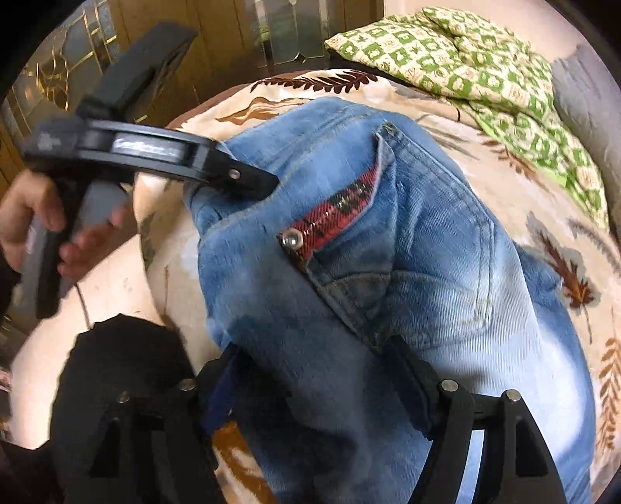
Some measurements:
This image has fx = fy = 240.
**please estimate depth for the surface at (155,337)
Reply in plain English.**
The surface at (155,337) is at a depth of 12.7 cm.

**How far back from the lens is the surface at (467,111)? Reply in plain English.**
The distance between the camera and the surface at (467,111) comes out to 26.4 cm.

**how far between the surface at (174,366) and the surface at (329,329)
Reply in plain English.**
Taking depth into account, the surface at (174,366) and the surface at (329,329) are 10.2 cm apart.

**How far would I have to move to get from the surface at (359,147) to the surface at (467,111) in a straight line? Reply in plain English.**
The surface at (359,147) and the surface at (467,111) sit about 31.9 cm from each other.

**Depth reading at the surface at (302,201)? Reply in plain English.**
From the lens, the surface at (302,201) is about 11.9 cm away.

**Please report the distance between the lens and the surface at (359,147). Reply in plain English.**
Looking through the camera, the surface at (359,147) is about 13.2 cm away.

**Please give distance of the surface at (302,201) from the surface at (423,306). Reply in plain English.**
Straight-line distance, the surface at (302,201) to the surface at (423,306): 8.1 cm.

